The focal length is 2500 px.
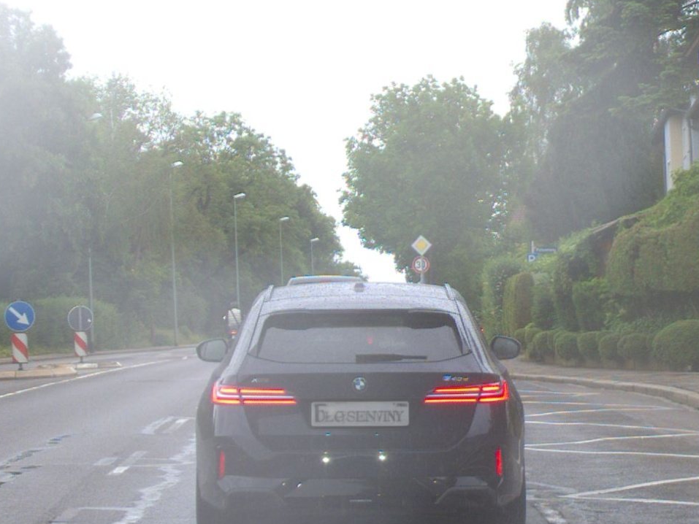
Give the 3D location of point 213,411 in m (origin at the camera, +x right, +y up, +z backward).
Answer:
(-0.72, -0.78, -13.20)

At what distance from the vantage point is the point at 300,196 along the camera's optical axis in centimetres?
1321

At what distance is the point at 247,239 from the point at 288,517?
57.9 inches

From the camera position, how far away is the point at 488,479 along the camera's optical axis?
13.1m

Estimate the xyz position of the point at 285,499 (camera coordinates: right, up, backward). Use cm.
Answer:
(-33, -124, -1314)

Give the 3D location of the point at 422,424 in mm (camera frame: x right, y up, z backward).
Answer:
(386, -850, -13161)

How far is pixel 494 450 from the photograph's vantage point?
1324 centimetres

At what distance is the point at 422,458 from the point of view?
1318 cm

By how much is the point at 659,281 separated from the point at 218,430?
101 feet

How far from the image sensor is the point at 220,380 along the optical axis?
1324 cm

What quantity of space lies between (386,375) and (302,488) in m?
0.74

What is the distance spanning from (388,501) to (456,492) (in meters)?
0.36

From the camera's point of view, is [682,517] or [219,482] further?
[682,517]

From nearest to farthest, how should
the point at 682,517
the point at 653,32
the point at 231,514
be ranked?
the point at 231,514 < the point at 682,517 < the point at 653,32

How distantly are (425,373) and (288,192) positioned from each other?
1.19 metres

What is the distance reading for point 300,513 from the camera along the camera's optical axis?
13.1 meters

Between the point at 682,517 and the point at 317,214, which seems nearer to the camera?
the point at 317,214

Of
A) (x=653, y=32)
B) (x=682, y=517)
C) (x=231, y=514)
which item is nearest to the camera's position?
(x=231, y=514)

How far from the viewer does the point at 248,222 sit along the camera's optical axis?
13226 mm

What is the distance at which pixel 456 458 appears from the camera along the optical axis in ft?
43.2

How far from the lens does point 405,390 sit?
1317 centimetres

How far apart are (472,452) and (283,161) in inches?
71.5

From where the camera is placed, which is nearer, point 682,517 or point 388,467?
point 388,467
